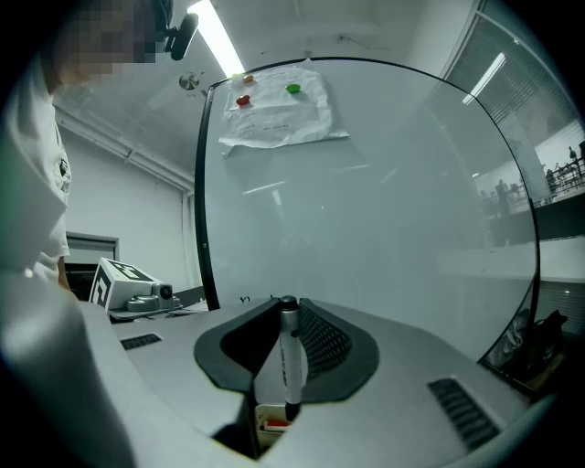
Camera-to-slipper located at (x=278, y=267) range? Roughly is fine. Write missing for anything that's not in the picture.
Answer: missing
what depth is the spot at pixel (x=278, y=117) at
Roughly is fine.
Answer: That's 19 cm.
